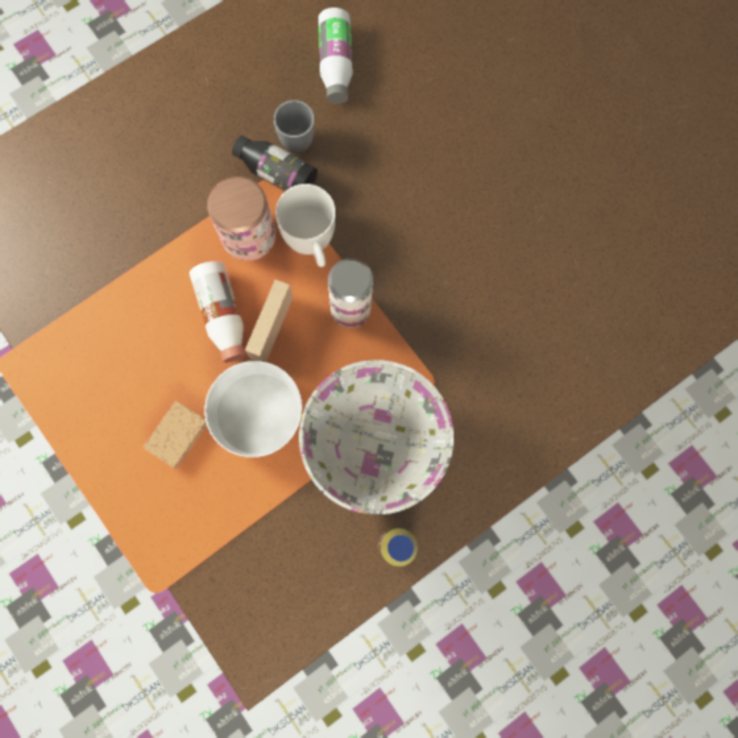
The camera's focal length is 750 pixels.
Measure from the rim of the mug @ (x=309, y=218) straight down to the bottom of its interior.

0.06 m

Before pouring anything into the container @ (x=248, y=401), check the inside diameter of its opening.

0.12 m

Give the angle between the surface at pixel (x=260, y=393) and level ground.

0°

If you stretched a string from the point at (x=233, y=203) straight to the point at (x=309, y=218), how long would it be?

0.14 m

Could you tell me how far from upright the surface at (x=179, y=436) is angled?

90°

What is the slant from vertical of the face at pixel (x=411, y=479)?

30°

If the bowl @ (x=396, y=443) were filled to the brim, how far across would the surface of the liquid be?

0.18 m

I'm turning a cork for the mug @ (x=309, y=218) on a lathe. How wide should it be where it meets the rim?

0.07 m

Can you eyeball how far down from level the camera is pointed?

78°

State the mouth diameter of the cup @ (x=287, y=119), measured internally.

0.05 m

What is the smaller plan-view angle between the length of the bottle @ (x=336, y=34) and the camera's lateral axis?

88°

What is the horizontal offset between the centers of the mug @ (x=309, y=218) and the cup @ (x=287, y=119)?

0.13 m

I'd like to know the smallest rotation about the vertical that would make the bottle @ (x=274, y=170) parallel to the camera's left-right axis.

30°

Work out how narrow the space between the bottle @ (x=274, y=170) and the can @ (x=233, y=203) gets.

0.04 m

